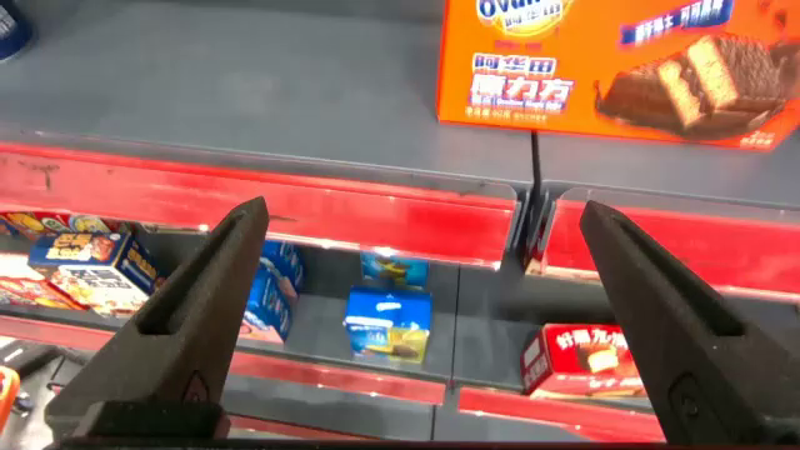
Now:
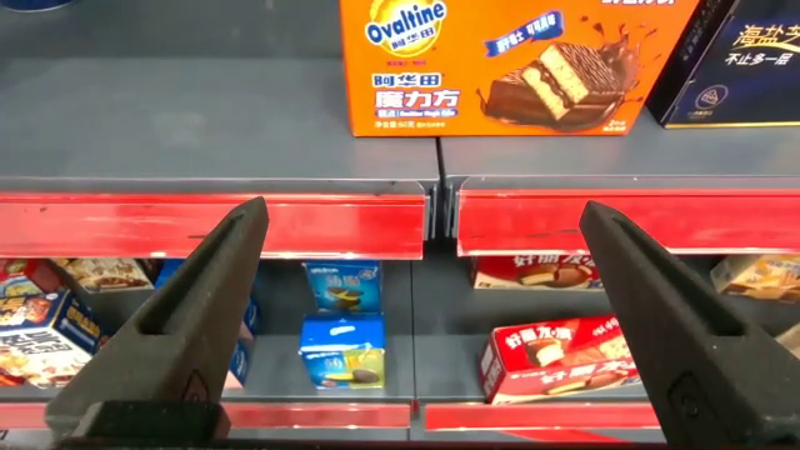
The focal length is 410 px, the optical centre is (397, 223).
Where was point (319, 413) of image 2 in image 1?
[354, 378]
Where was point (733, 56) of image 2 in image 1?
out of view
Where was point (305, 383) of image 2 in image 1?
[345, 348]
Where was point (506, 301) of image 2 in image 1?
[557, 292]
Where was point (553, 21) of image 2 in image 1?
[719, 5]
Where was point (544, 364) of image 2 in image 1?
[595, 370]
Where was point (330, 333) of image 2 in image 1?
[376, 307]
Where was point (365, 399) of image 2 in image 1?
[401, 372]
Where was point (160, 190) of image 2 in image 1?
[227, 163]
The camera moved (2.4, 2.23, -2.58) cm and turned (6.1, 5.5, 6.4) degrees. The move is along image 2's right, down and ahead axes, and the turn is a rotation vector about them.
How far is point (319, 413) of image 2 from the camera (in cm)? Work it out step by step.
Same point in image 1: (354, 378)
Lens distortion: small
Without the rotation = (354, 378) rotated by (-6.1, -5.5, -6.4) degrees = (332, 439)
Disparity in y = 439 - 413 = 26 px
Pixels from centre = 439 - 223 = 216 px
Depth = (focal length * move down - pixels from centre * move ahead) / disparity = (410 * 2.23 - 216 * (-2.58)) / 26 = (914.3 - (-557.28)) / 26 = 1471.58 / 26 = 56.6 cm
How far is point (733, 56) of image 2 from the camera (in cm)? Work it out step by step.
Same point in image 1: out of view, so can't triangulate
Depth ≈ 24.1 cm
